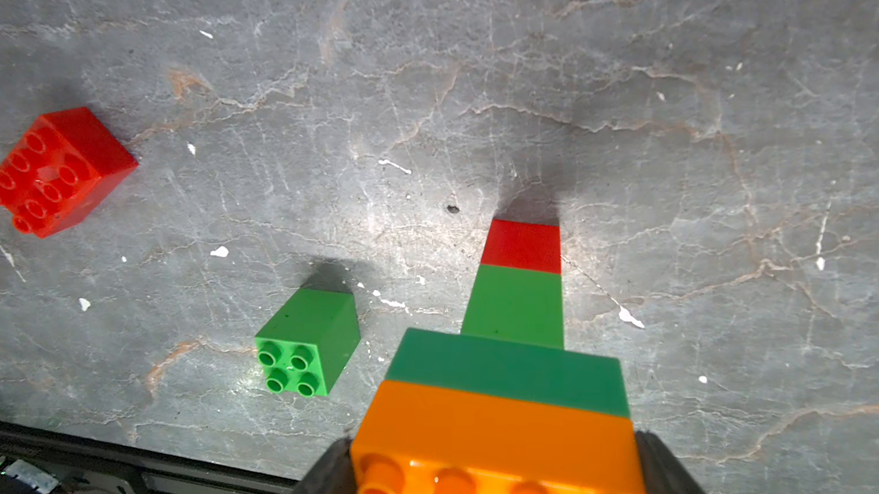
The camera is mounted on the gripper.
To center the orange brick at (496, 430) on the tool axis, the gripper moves 0.1 cm left and 1.0 cm up.
